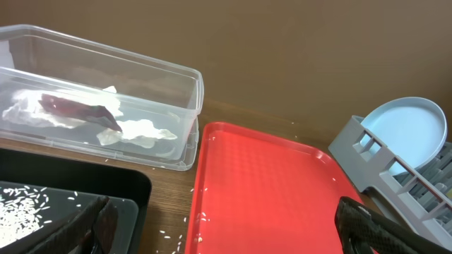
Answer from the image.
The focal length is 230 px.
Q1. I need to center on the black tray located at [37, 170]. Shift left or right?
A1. left

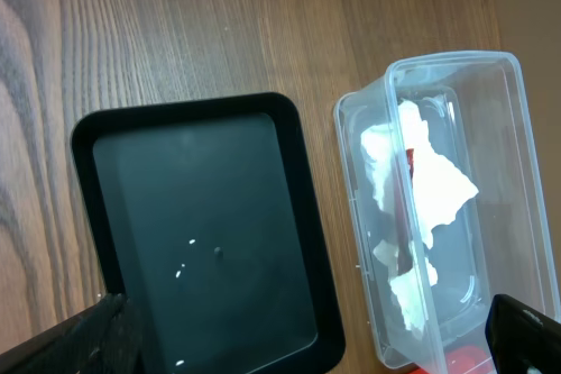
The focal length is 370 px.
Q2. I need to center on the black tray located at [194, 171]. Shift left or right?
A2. left

